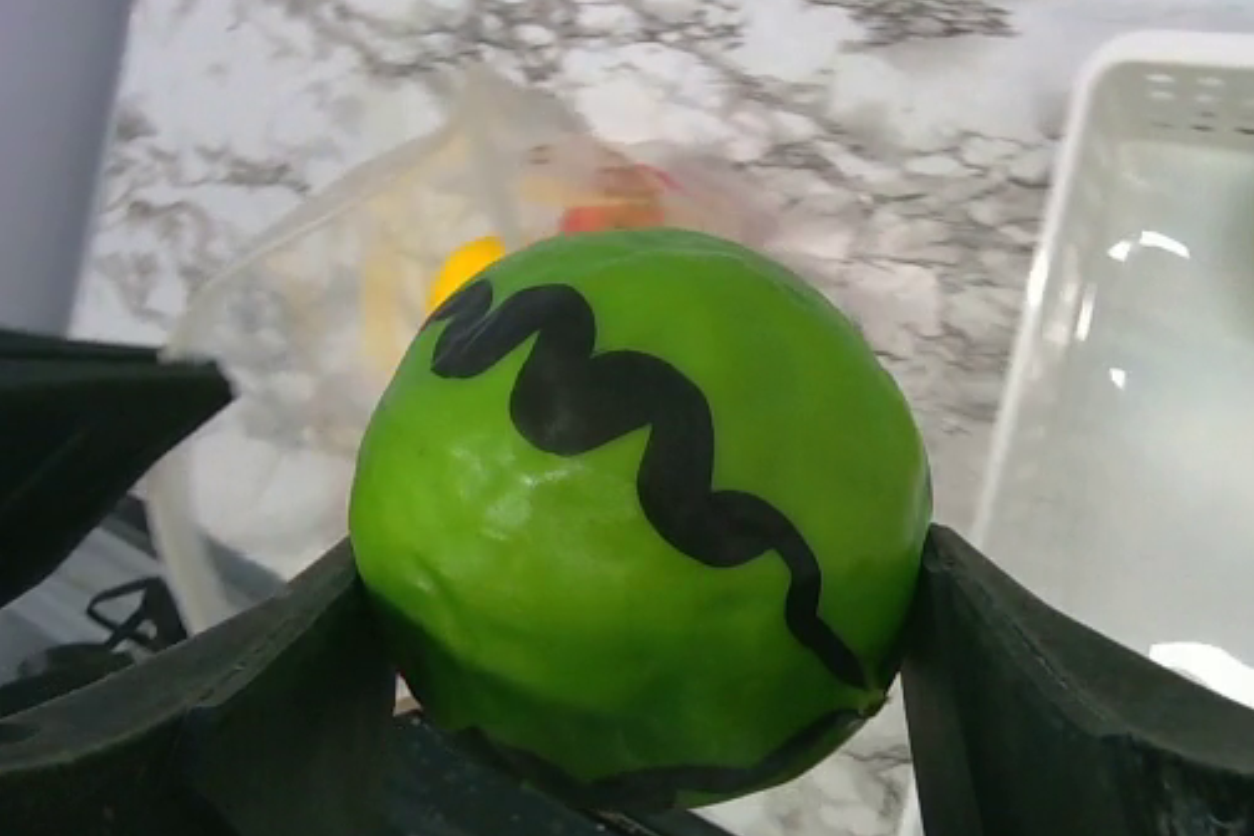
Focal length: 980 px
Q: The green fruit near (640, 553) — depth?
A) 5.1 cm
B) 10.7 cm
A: B
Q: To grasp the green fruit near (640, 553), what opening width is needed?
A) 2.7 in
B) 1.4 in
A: A
